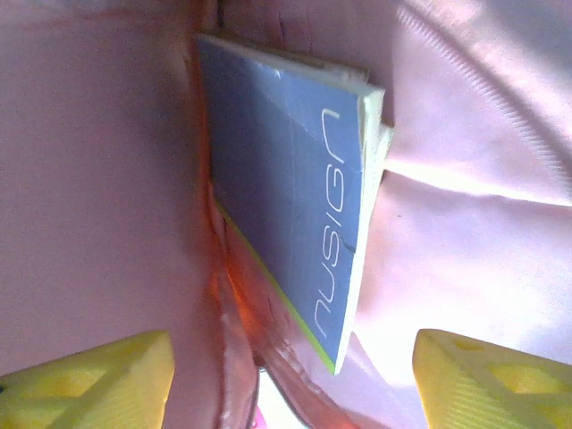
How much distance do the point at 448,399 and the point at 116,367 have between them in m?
0.070

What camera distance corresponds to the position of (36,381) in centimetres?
6.6

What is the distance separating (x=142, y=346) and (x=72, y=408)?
0.023 metres

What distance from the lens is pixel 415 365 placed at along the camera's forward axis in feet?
0.308

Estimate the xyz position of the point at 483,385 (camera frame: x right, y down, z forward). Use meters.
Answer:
(0.035, 0.030, 0.062)

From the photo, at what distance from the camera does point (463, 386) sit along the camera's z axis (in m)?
0.068

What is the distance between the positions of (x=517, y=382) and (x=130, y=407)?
8.0cm

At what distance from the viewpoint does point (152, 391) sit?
82 mm

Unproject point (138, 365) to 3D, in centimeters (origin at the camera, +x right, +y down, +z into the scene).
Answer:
(-3.2, 3.2, 7.5)

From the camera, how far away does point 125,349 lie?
3.11 inches

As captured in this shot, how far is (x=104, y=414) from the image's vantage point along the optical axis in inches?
2.44

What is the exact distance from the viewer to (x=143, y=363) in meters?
0.077

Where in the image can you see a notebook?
[278, 197]

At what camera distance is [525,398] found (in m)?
0.058
